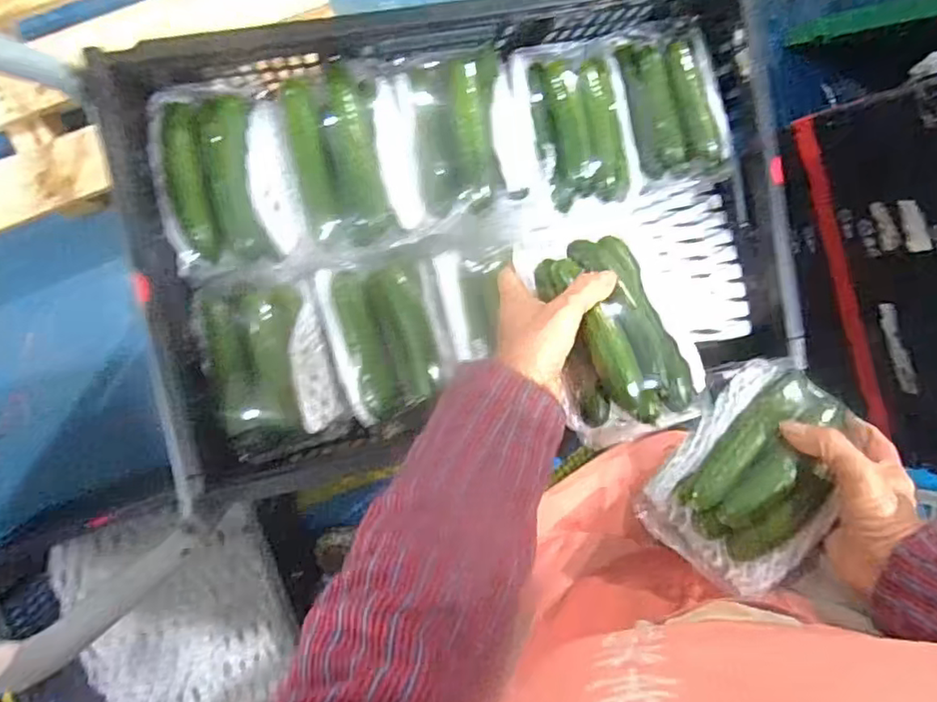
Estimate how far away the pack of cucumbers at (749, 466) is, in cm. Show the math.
Endpoints: (830, 393), (694, 567)
Real size ≈ 17.2 cm
Size in the image = sqrt((830 - 694)^2 + (567 - 393)^2) = 221 px
Focal length ≈ 600 px
Depth = focal length * real size / size in the image = 600 * 17.2 / 221 = 46.7 cm
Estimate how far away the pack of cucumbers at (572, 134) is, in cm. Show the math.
Endpoints: (574, 57), (602, 202)
Real size ≈ 14.2 cm
Size in the image = sqrt((602 - 574)^2 + (202 - 57)^2) = 148 px
Depth = focal length * real size / size in the image = 600 * 14.2 / 148 = 57.6 cm
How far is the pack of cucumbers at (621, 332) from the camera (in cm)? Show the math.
Endpoints: (579, 239), (633, 437)
Real size ≈ 15.8 cm
Size in the image = sqrt((633 - 579)^2 + (437 - 239)^2) = 205 px
Depth = focal length * real size / size in the image = 600 * 15.8 / 205 = 46.2 cm
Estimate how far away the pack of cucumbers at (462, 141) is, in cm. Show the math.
Endpoints: (453, 54), (473, 214)
Real size ≈ 15.3 cm
Size in the image = sqrt((473 - 453)^2 + (214 - 54)^2) = 161 px
Depth = focal length * real size / size in the image = 600 * 15.3 / 161 = 57.0 cm
